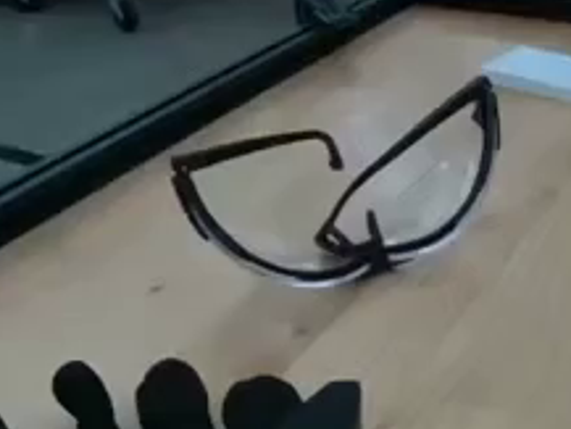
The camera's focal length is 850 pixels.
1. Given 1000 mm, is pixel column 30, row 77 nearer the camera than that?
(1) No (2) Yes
1
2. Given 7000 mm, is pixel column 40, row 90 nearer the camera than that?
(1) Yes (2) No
1
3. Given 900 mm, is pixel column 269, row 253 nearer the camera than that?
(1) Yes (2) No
1
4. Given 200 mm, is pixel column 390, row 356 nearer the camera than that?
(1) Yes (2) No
2
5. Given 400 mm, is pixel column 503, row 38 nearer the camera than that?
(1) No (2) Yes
1
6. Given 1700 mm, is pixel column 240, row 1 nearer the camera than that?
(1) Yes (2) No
2
